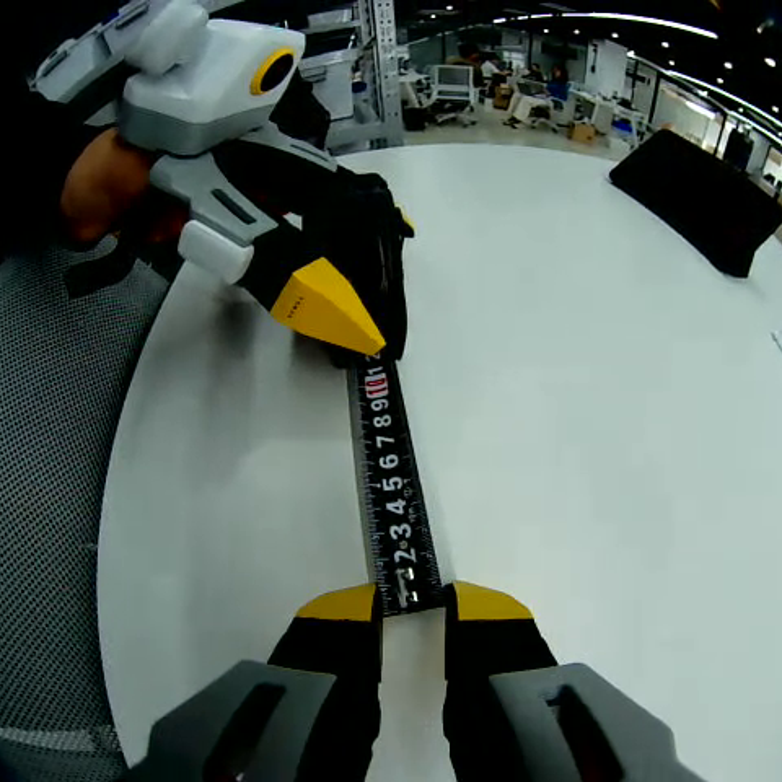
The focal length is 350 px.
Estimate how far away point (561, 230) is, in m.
0.261
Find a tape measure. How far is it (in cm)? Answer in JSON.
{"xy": [408, 579], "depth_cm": 10.6}
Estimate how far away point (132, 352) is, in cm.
22.8
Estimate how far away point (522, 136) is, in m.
2.577
